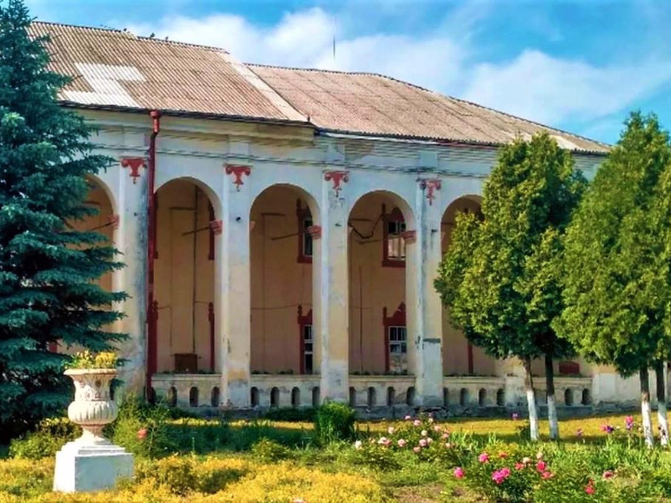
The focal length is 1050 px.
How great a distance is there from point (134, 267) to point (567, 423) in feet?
37.0

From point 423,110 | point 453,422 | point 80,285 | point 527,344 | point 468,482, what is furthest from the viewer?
point 423,110

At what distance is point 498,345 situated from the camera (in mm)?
21804

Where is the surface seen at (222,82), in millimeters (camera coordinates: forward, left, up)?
(28565, 3094, 4612)

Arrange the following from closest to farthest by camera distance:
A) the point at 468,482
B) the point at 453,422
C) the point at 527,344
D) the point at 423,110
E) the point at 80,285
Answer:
the point at 468,482 → the point at 80,285 → the point at 527,344 → the point at 453,422 → the point at 423,110

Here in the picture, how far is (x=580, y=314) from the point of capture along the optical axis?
19462 millimetres

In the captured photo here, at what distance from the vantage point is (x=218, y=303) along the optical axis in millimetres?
25928

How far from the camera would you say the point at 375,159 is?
27519mm

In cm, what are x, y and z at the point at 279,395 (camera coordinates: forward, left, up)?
(2609, 139, -360)

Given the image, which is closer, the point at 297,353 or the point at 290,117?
the point at 290,117

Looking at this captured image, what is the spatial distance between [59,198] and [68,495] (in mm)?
7398

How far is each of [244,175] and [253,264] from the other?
234 inches

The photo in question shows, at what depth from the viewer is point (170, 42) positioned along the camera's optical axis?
31.3 metres

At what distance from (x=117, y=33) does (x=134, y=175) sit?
7932mm

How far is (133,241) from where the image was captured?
80.8ft

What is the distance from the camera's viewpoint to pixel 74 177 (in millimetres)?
18058

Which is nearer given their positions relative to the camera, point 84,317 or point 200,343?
point 84,317

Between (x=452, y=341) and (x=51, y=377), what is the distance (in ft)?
58.6

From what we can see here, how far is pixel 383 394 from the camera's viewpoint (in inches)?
1068

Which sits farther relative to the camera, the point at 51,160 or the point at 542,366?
the point at 542,366

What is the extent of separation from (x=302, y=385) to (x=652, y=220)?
1080 cm

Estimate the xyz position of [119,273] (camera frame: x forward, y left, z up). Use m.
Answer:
(24.53, 5.08, -0.51)

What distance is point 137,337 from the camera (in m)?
24.4
